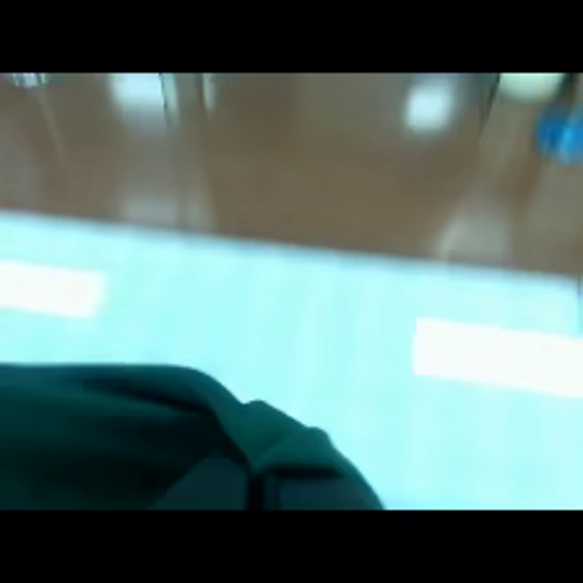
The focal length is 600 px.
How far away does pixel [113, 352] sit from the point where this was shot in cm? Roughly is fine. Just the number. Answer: 80
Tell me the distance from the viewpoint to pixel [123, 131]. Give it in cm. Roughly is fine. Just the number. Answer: 108
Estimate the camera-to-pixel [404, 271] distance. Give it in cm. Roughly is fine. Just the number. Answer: 88
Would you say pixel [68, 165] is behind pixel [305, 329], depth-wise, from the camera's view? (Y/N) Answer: Y
